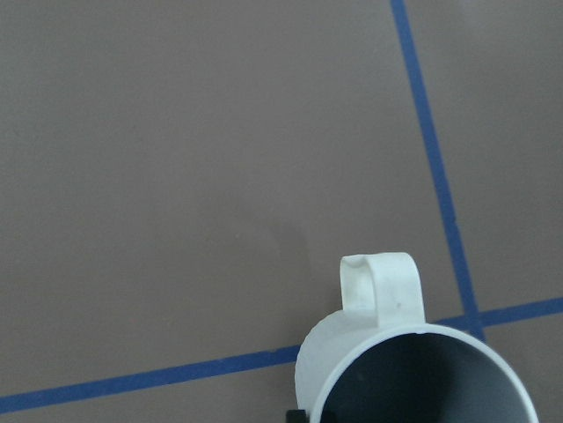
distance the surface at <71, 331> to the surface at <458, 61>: 12.7 in.
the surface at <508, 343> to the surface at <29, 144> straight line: 13.6 in.
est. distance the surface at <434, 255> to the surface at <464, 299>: 1.4 in.
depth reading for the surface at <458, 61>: 11.6 in.
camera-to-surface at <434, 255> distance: 10.8 in.
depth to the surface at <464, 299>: 10.7 in.
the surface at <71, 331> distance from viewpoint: 10.2 in.
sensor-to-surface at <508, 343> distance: 10.6 in.
